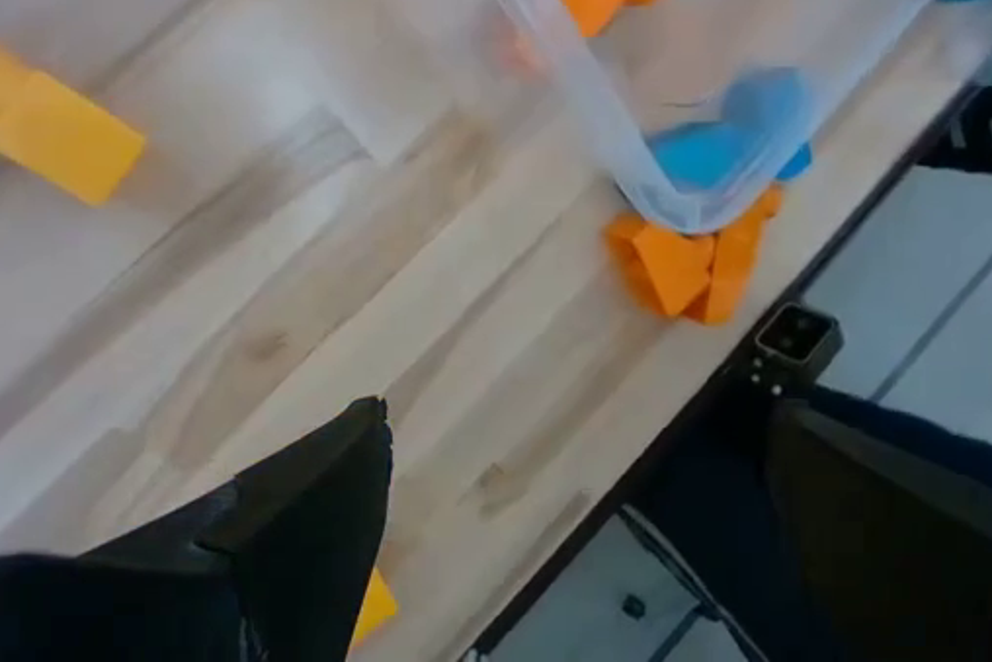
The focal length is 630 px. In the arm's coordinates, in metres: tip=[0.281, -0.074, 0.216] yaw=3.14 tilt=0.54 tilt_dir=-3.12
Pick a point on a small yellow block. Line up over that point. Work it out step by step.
Small yellow block: at (53, 133)
Where the gripper would land: (298, 223)
Offset right in the image ≈ -0.082 m
Offset up in the image ≈ 0.045 m
Image right, in the arm's axes = (cos(yaw), sin(yaw)) = (cos(3.14), sin(3.14)) = (-1.000, 0.002)
Image up, in the arm's axes = (-sin(yaw), cos(yaw)) = (-0.002, -1.000)
Move = offset right × image right + offset up × image up = -0.082 × (-1.000, 0.002) + 0.045 × (-0.002, -1.000) = (0.082, -0.045) m
Goal = tip + move = (0.281, -0.074) + (0.082, -0.045) = (0.363, -0.119) m
Distance to move = √(0.082² + (-0.045)²) = 0.094 m
Lined up before the move (within 0.02 m)? 0.094 ≥ 0.02, so no
